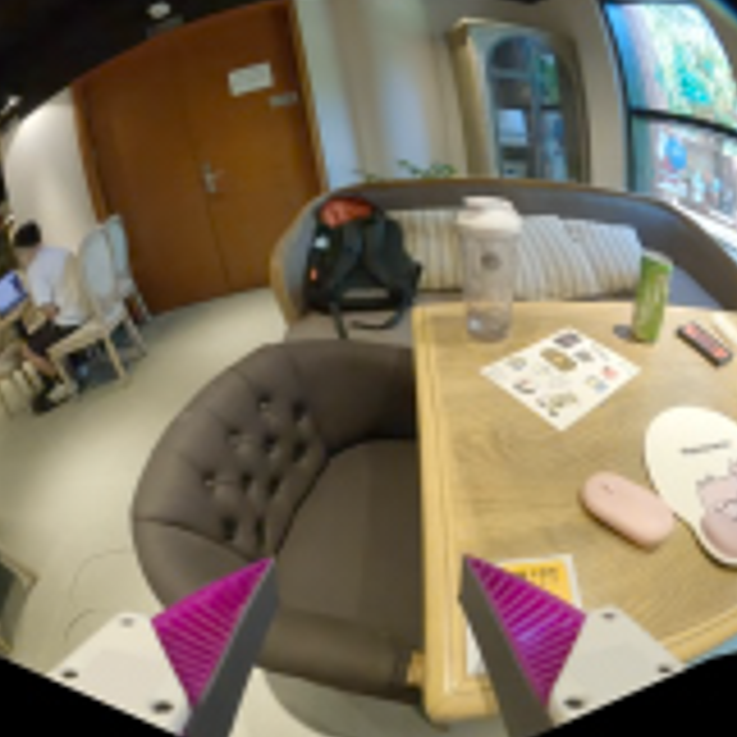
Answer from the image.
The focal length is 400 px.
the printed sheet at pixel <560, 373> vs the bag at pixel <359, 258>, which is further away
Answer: bag
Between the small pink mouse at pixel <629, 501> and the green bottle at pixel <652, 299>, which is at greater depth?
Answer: green bottle
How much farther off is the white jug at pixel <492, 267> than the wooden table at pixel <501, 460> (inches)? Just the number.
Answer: 5.1
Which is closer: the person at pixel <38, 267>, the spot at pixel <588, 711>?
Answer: spot at pixel <588, 711>
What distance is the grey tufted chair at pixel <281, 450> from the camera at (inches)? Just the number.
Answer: 28.1
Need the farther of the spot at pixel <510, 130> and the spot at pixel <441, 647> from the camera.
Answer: spot at pixel <510, 130>
